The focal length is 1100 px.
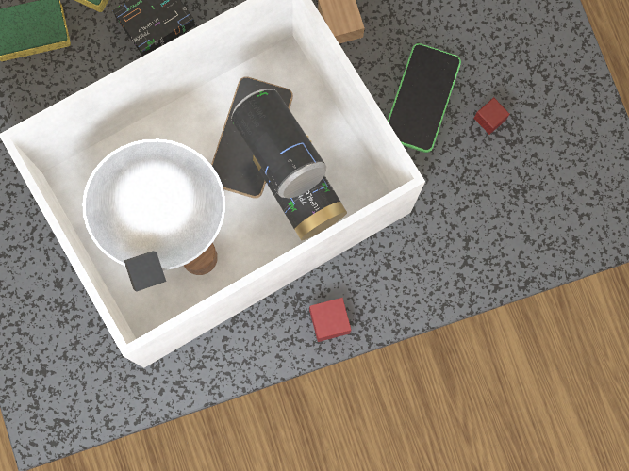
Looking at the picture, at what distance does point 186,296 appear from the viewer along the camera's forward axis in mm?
1422

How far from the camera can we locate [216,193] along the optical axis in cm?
136.1

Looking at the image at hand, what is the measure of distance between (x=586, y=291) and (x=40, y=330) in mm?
1253

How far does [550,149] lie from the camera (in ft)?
4.827

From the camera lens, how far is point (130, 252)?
1375 mm

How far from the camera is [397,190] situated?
1.282 meters

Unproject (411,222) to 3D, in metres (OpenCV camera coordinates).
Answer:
(0.128, -0.017, 1.449)

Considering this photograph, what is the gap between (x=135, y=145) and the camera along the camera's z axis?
1318 millimetres

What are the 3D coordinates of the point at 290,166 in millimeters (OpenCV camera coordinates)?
(-27, -80, 1275)

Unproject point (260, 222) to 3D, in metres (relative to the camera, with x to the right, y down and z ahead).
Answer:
(-0.070, -0.017, 1.442)

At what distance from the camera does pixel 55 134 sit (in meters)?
1.353

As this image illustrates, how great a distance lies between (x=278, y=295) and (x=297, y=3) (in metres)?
0.372

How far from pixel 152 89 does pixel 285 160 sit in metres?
0.228

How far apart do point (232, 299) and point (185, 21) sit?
0.408m

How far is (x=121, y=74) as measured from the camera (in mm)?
1304

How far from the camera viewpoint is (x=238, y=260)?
143.2cm

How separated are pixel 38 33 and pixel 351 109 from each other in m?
0.430

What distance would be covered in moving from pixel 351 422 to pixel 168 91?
998mm
